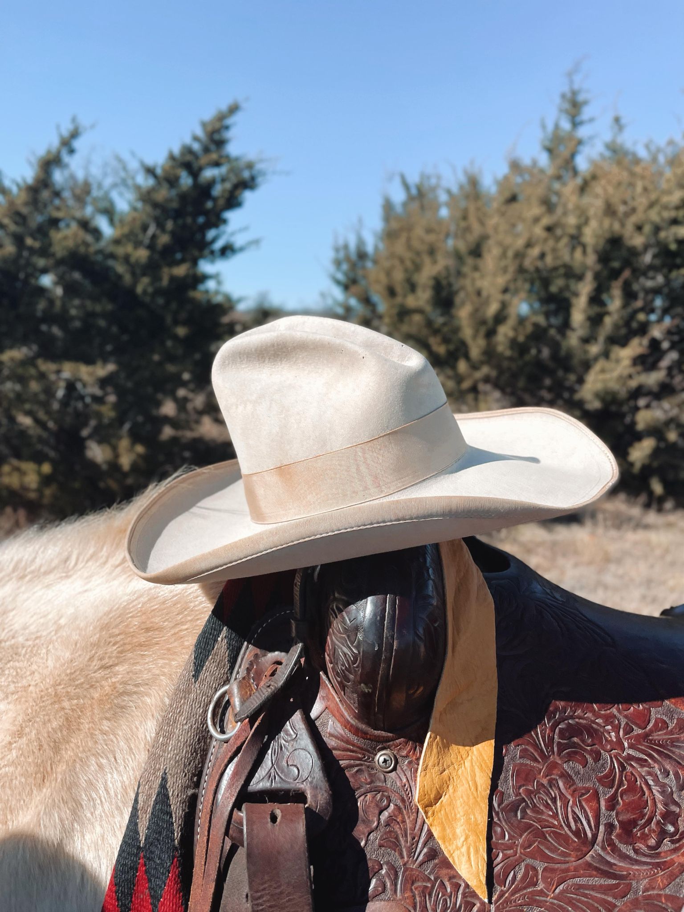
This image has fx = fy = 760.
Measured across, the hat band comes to 1.7in.
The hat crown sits 22.6in from the camera.
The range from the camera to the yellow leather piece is 22.2in.
